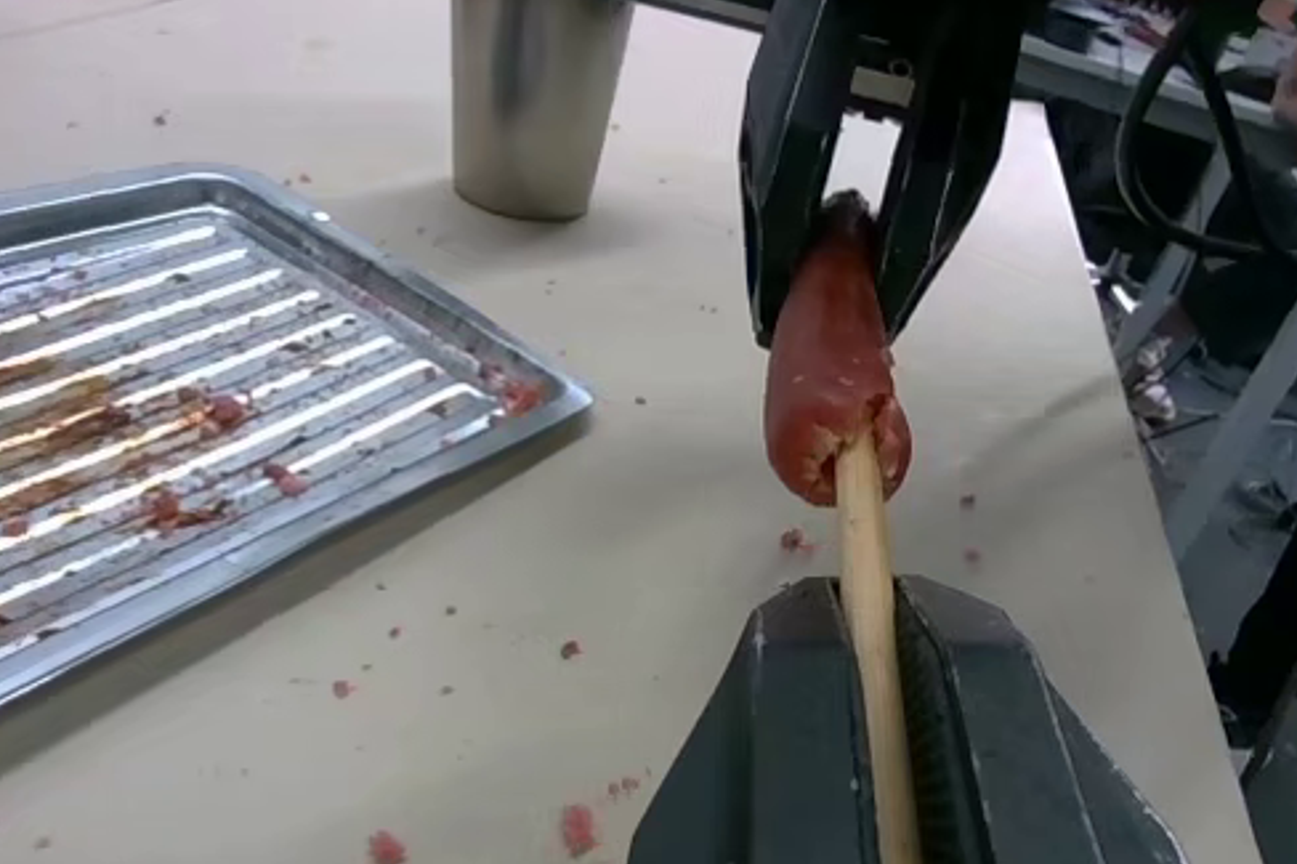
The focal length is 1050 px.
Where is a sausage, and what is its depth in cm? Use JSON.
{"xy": [827, 373], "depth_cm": 12.8}
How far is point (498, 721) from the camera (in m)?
0.191
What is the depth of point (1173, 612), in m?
0.272
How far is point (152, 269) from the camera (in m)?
0.272
